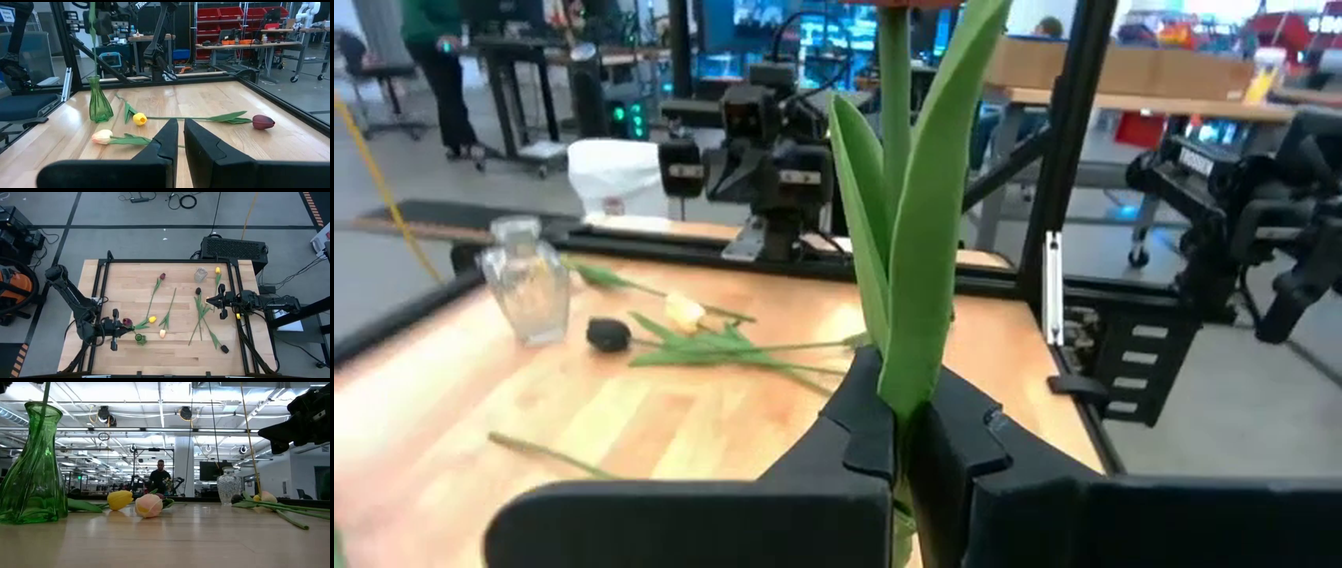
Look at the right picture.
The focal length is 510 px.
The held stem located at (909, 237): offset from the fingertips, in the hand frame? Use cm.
0.0 to the right / 3.6 up / 1.9 back

